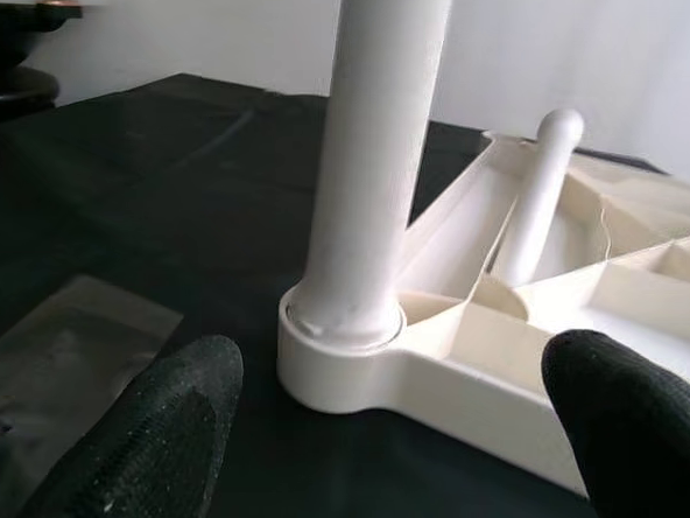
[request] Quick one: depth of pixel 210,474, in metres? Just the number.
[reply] 0.084
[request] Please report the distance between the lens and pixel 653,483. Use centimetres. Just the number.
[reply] 6.7
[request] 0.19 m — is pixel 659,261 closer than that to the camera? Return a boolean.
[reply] false
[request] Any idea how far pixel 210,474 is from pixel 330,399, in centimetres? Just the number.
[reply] 11.6
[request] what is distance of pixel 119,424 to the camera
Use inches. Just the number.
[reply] 2.6
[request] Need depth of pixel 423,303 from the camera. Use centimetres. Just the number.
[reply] 23.1
